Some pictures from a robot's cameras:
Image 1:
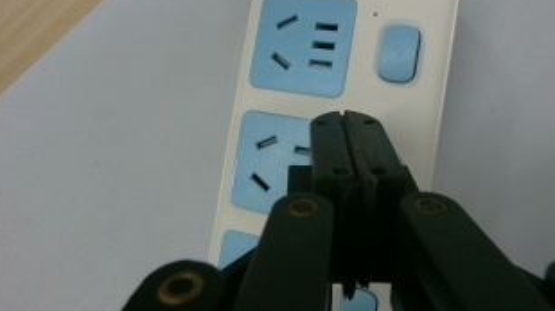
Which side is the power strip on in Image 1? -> right
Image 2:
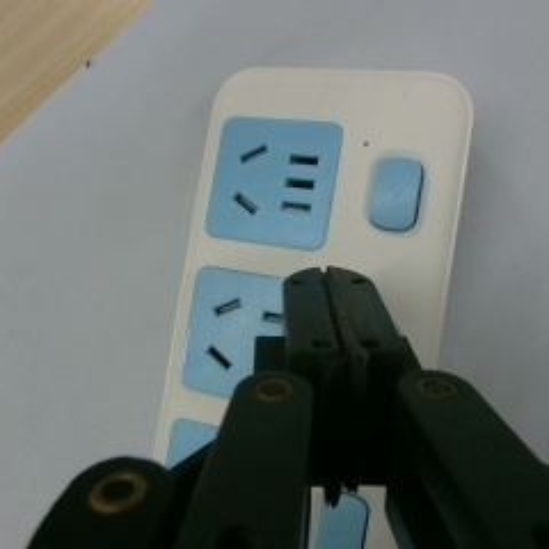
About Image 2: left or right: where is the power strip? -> right
